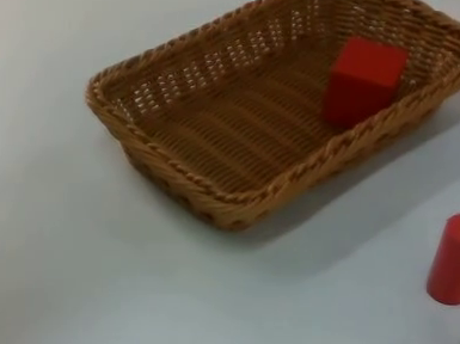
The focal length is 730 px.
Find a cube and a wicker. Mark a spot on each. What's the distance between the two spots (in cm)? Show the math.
Cube: at (367, 73), depth ≈ 55.8 cm
Wicker: at (213, 112), depth ≈ 63.1 cm
Difference across the image ≈ 11.0 cm
Depth difference = 63.1 - 55.8 = 7.3 cm
Total distance = √(difference across the image² + depth difference²) = √(11.0² + 7.3²) = 13.2 cm
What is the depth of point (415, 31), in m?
0.624
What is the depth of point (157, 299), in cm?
50.7
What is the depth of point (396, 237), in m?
0.534
